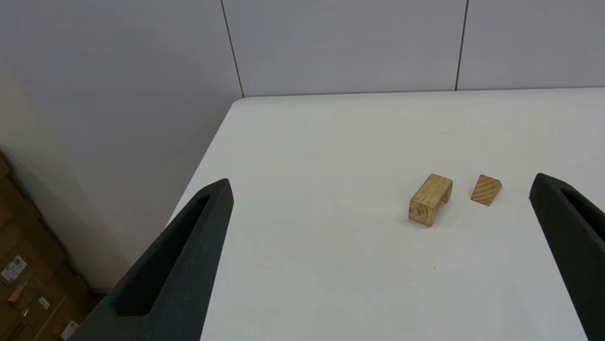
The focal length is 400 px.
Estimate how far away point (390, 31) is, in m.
0.661
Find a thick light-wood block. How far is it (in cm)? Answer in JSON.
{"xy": [432, 194], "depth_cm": 45.5}
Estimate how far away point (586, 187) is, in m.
0.507
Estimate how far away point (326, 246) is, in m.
0.439
